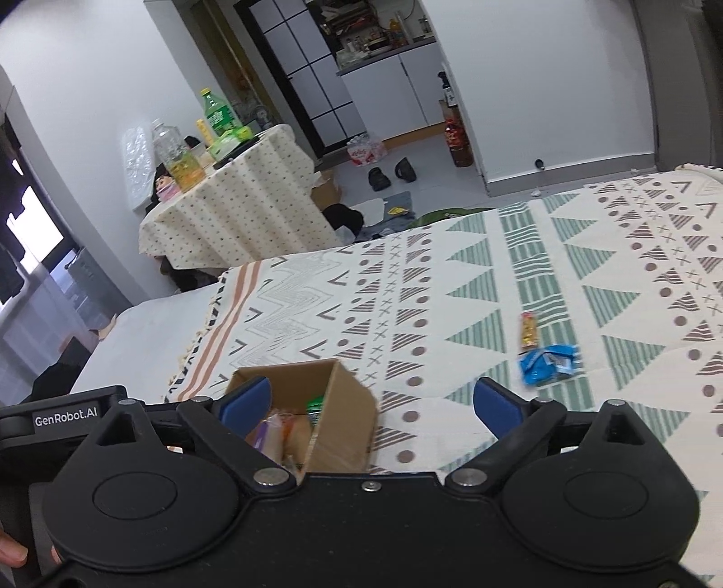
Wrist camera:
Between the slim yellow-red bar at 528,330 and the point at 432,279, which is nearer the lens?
the slim yellow-red bar at 528,330
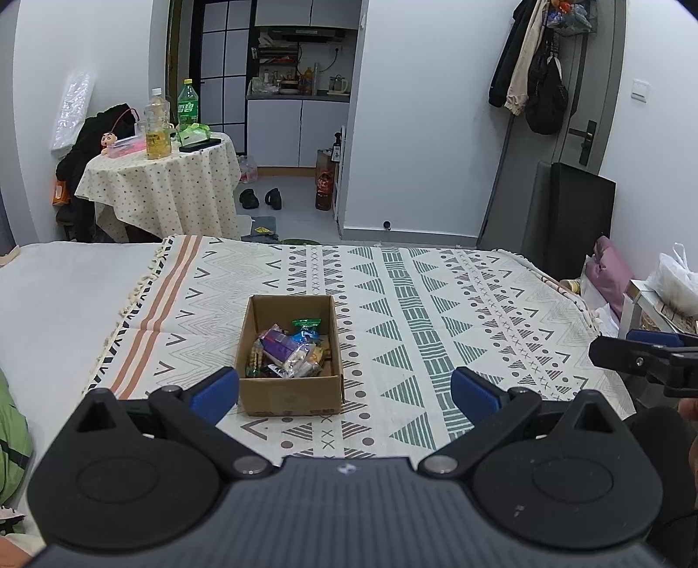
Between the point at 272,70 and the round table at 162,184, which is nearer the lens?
the round table at 162,184
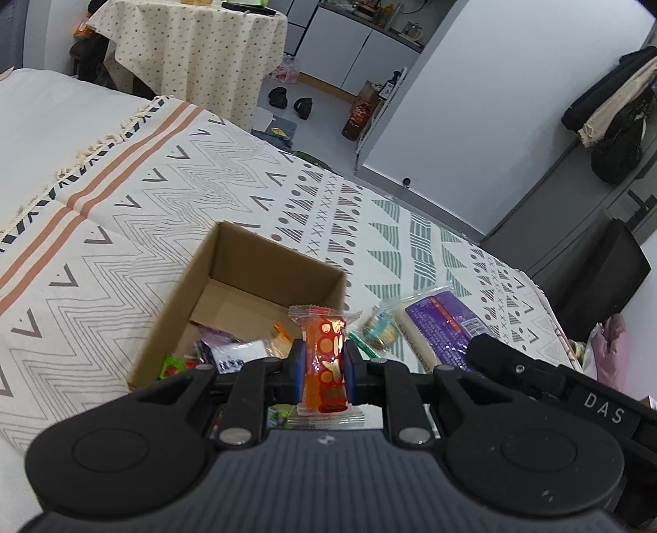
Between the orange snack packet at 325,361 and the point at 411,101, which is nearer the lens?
the orange snack packet at 325,361
